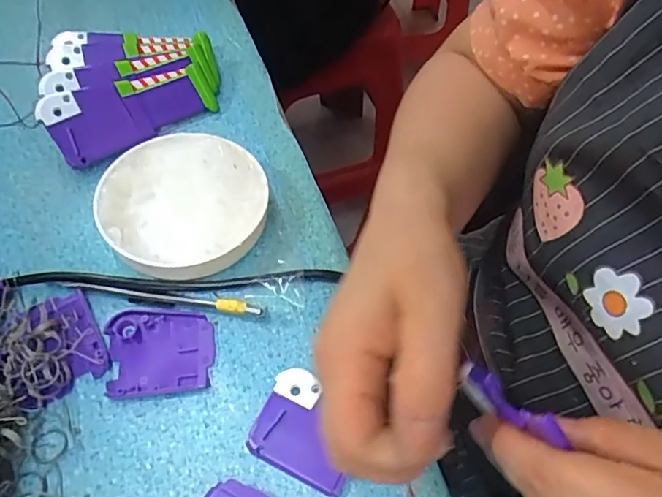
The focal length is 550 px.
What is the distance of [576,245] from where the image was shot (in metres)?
0.28

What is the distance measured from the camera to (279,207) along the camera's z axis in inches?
14.98

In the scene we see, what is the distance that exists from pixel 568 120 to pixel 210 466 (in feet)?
0.85

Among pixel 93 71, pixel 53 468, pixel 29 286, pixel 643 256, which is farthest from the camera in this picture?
pixel 93 71

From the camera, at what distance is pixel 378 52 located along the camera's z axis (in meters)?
0.91

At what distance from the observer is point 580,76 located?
273 mm

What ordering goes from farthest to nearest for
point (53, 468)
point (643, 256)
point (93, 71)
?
point (93, 71) → point (53, 468) → point (643, 256)

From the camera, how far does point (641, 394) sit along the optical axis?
10.40 inches

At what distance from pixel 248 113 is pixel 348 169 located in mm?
673

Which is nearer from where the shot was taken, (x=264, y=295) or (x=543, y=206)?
(x=543, y=206)

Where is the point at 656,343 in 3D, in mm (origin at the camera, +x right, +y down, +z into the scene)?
(150, 44, 252)

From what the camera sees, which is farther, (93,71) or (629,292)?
(93,71)

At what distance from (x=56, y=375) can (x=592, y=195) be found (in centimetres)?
29.6

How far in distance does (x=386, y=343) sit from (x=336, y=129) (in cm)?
123.8

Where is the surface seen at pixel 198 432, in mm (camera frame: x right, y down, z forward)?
(-73, 101, 301)

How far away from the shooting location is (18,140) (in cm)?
40.2

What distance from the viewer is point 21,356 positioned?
0.957 ft

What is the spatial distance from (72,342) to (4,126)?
0.660ft

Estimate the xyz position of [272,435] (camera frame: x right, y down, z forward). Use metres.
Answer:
(-0.032, 0.100, 0.295)

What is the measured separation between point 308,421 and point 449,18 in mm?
1259

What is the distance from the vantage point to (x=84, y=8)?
1.598 ft

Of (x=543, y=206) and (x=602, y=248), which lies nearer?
(x=602, y=248)

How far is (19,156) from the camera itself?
1.297ft
